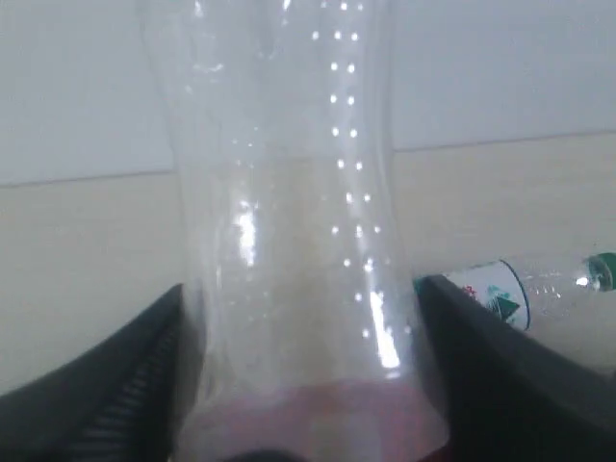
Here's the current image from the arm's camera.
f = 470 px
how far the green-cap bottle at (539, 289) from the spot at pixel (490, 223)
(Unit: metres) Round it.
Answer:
Around 0.08m.
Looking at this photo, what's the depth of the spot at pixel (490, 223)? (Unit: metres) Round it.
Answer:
Around 0.49m.
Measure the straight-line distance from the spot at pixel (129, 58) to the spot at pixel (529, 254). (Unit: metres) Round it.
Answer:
Around 0.40m.
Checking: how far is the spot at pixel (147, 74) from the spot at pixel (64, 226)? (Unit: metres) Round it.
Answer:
Around 0.21m.
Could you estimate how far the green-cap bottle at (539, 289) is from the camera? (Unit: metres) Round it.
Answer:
Around 0.45m.
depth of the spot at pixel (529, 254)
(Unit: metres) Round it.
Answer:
Around 0.47m.
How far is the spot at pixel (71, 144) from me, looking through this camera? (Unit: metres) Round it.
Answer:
Around 0.49m.
